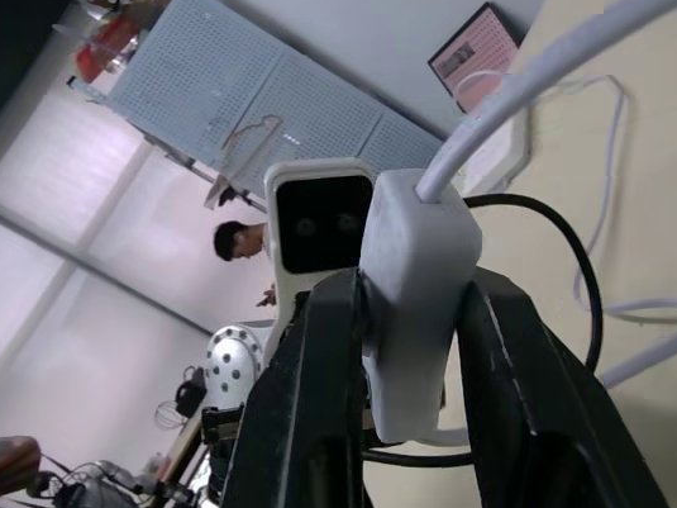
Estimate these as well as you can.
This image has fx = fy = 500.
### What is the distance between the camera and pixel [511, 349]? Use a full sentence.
The camera is separated from pixel [511, 349] by 6.7 cm.

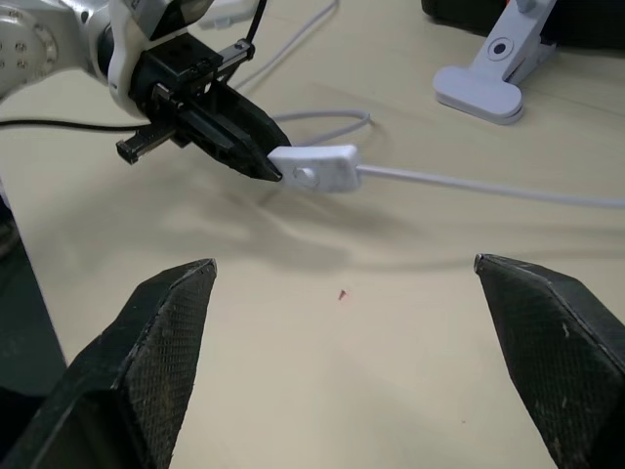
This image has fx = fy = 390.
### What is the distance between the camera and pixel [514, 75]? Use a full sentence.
The camera is separated from pixel [514, 75] by 30.4 cm.

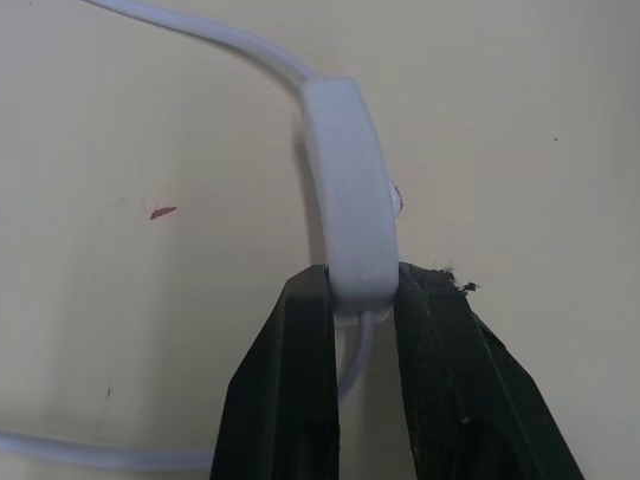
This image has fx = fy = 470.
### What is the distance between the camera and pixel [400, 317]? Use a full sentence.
The camera is separated from pixel [400, 317] by 8.4 cm.

